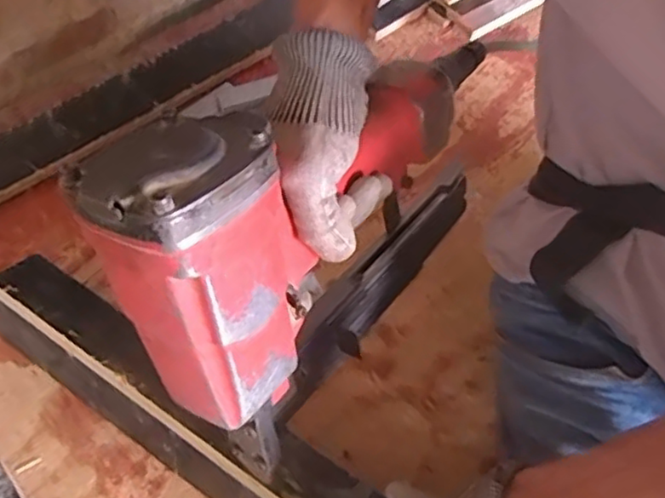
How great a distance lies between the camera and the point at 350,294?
1.508 ft

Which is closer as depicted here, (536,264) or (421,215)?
(536,264)

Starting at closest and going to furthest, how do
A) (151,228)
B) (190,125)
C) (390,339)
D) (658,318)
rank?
(151,228), (190,125), (658,318), (390,339)

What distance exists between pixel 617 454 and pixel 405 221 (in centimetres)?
24.6

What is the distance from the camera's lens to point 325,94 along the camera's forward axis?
0.347 m

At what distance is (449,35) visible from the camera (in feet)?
2.561

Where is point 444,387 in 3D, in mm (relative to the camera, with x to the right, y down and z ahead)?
(92, 114, 539)

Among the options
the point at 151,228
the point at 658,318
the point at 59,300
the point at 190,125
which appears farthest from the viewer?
the point at 59,300

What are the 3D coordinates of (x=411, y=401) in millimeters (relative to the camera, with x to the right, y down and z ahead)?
(64, 123, 531)

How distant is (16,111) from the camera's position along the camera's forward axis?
71.4 centimetres

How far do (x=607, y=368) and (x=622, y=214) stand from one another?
0.320 ft

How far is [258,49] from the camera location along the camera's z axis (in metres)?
0.745

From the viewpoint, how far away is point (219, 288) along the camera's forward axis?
0.287 meters

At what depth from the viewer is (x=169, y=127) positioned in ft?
1.048

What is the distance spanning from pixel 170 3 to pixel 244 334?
0.632 m

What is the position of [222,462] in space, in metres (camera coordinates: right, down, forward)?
(-0.075, 0.146, 0.450)

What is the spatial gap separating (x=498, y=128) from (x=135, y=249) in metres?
0.515

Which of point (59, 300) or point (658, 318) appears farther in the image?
point (59, 300)

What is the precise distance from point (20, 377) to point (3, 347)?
35 mm

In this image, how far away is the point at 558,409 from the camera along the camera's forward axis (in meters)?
0.415

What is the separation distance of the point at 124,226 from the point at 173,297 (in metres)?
0.038

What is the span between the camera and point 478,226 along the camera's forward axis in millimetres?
626

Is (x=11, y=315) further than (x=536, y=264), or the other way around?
(x=11, y=315)
